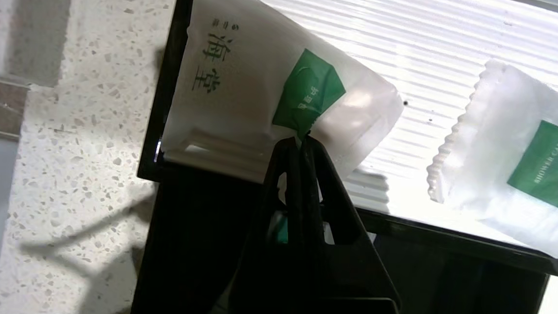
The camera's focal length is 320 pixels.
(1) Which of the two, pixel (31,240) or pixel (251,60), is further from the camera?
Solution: pixel (31,240)
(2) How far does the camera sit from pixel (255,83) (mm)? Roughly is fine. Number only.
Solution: 126
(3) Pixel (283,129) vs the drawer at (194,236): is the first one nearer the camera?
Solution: yes
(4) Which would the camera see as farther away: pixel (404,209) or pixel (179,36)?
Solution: pixel (404,209)
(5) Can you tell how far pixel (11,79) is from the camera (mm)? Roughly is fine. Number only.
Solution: 161
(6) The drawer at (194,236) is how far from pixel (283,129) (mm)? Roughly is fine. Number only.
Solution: 98
